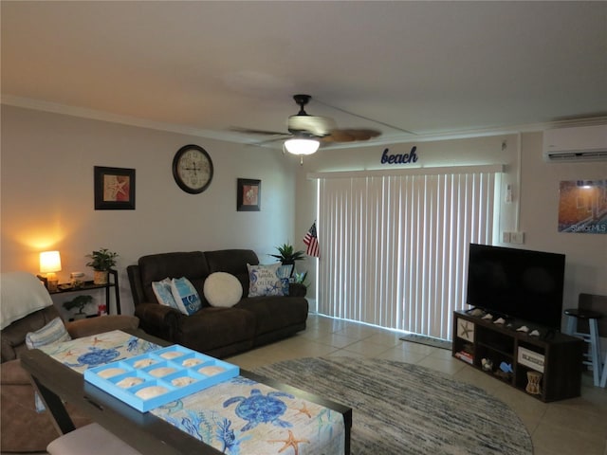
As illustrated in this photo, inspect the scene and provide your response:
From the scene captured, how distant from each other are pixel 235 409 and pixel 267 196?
4781 mm

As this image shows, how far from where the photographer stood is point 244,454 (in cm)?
126

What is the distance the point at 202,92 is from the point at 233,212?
249 centimetres

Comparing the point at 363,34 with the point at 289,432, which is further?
the point at 363,34

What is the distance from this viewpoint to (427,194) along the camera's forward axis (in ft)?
16.7

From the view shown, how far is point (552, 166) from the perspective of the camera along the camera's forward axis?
4.27m

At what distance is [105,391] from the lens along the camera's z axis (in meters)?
1.60

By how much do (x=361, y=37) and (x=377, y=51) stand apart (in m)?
0.24

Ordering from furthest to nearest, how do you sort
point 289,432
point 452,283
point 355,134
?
point 452,283
point 355,134
point 289,432

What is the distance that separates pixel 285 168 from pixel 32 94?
3.50m

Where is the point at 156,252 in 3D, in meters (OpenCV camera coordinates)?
(-1.72, 0.29, 4.86)

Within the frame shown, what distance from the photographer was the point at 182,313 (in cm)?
423

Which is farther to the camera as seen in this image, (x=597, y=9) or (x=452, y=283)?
(x=452, y=283)

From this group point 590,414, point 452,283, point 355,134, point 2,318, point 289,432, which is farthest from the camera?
point 452,283

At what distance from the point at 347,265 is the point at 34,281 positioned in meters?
3.83

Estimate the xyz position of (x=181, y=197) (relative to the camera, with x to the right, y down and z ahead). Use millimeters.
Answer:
(-1484, -364, 5070)

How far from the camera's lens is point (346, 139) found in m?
4.01

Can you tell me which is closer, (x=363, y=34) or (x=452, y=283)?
(x=363, y=34)

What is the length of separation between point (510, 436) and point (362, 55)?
109 inches

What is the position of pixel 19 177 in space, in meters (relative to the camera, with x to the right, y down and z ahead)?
(-2.56, -0.45, 3.75)

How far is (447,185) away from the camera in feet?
16.2

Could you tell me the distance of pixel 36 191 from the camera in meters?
3.87

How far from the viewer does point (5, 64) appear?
2.80 meters
